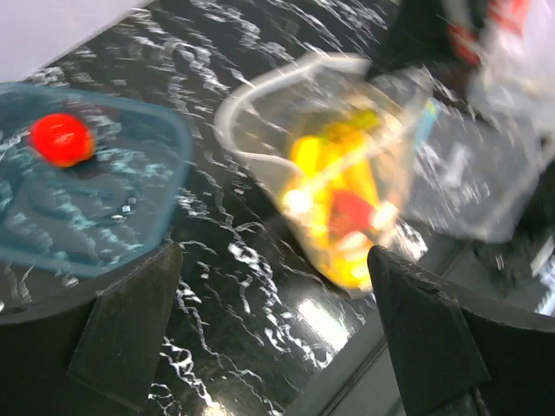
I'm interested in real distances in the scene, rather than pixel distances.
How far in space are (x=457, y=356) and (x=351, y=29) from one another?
2.260 feet

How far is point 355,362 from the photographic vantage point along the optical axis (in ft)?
1.41

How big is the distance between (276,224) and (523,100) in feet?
1.28

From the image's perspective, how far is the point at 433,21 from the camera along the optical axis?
0.23m

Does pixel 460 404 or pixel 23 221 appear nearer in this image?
pixel 460 404

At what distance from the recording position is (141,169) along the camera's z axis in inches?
20.99

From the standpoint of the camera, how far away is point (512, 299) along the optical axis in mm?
456

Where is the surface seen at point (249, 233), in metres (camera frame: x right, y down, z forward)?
(-0.043, 0.033, 0.494)

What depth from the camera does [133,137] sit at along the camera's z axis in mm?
556

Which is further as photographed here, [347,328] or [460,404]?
[347,328]

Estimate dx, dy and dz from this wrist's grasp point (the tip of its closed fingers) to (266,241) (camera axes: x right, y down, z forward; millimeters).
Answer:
(-16, 24, 340)

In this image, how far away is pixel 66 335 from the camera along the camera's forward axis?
7.1 centimetres

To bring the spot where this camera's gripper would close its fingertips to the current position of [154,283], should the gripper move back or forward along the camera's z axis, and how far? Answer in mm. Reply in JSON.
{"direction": "back", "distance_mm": 30}

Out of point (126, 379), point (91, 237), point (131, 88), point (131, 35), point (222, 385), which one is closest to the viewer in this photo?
point (126, 379)

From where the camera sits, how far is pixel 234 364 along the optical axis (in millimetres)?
430

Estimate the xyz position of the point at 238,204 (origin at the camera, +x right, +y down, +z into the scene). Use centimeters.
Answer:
(-6.0, -1.1, 51.1)

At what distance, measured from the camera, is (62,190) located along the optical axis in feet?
1.71

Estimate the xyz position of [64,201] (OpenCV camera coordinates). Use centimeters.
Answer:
(-32.8, -1.5, 51.3)

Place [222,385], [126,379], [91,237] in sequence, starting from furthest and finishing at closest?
[91,237] > [222,385] > [126,379]

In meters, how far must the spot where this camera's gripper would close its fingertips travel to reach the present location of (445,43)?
0.20

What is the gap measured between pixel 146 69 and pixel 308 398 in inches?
23.37

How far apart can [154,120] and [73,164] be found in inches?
5.68

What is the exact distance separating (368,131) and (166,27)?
0.52m

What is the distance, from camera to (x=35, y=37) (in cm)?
57.8

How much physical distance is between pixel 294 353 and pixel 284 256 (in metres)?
0.13

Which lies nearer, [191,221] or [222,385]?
[222,385]

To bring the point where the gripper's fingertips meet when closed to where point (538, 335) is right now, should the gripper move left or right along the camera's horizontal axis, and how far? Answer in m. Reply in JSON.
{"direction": "right", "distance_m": 0.044}
